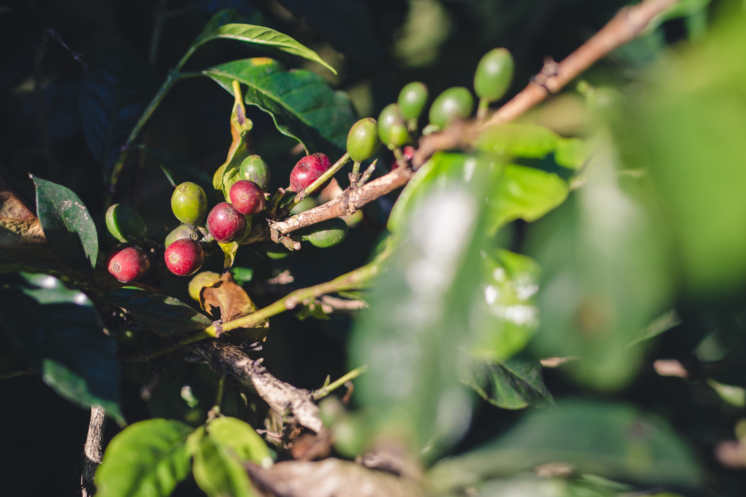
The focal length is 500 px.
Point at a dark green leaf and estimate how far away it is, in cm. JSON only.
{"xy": [428, 310], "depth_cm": 11.3}
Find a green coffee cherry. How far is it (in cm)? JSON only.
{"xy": [494, 74], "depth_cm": 13.2}
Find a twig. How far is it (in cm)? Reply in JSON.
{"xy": [257, 380], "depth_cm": 17.1}
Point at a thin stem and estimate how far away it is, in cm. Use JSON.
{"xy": [318, 182], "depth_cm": 17.2}
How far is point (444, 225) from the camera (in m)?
0.115
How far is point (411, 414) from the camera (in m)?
0.112
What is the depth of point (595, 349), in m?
0.116
